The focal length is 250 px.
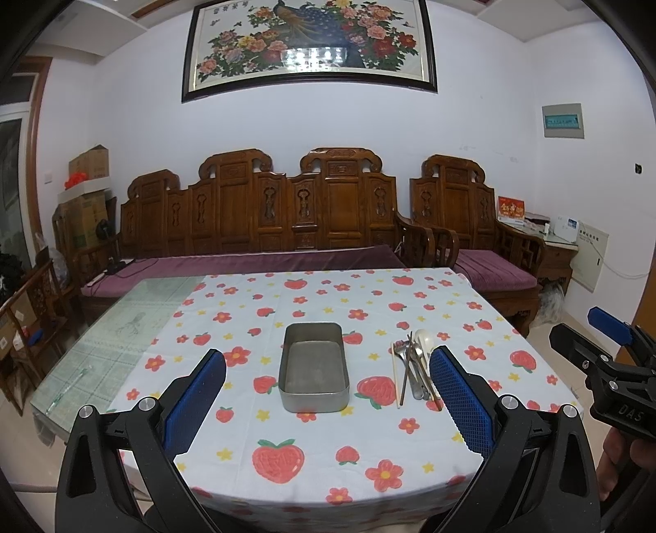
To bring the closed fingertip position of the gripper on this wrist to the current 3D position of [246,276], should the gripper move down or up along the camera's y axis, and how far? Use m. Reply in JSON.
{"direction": "up", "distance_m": 0.046}

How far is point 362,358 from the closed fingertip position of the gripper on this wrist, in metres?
0.43

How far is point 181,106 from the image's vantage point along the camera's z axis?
128.3cm

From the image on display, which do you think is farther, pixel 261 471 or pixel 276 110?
pixel 276 110

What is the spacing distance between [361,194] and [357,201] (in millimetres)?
52

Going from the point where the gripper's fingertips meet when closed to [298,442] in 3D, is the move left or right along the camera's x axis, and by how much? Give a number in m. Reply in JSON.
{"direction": "left", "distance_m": 0.046}

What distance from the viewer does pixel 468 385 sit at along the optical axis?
7.8 centimetres

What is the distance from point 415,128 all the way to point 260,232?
1265 mm

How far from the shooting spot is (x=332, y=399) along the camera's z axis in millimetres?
384

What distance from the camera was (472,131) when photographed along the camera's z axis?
139.9cm

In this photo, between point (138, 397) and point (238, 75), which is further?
point (238, 75)

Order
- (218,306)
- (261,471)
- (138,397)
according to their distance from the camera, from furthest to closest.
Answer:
(218,306), (138,397), (261,471)

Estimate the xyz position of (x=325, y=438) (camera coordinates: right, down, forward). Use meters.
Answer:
(-0.003, 0.259, 0.351)

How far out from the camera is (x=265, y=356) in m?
0.54

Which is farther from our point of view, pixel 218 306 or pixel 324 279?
pixel 324 279

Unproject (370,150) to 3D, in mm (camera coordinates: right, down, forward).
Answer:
(277, -828, 1466)

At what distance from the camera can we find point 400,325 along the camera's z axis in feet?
2.11

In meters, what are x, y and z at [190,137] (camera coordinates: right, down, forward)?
(-0.976, -1.000, 1.391)

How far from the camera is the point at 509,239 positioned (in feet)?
4.55

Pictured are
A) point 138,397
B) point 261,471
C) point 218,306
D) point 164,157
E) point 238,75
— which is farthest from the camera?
point 164,157

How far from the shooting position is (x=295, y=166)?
1516mm

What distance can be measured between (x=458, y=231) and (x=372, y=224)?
64.1 centimetres

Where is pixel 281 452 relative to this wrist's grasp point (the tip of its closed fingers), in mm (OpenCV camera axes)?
(-72, 238, 194)

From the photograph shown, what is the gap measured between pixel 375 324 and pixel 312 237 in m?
1.03

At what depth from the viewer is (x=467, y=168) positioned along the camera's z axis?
1477 mm

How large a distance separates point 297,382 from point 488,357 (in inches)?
17.57

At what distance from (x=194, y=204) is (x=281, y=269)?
85.7 centimetres
